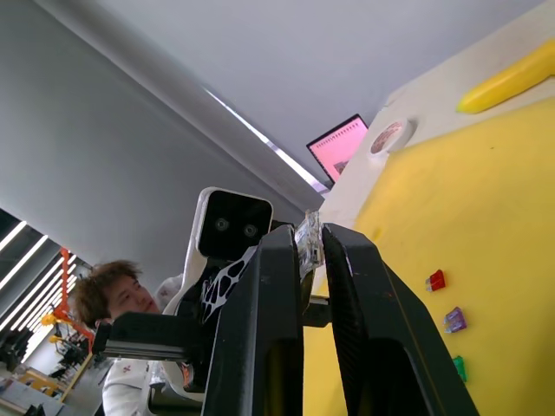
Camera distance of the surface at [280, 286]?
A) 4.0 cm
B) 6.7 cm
B
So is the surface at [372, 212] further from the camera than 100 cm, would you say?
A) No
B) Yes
A
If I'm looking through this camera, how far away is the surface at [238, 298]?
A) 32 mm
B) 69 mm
B
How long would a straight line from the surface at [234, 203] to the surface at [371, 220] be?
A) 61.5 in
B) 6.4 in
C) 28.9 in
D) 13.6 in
D
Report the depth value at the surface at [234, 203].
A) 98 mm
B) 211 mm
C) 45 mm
B
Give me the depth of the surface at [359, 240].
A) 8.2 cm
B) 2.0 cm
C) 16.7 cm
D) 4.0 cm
A
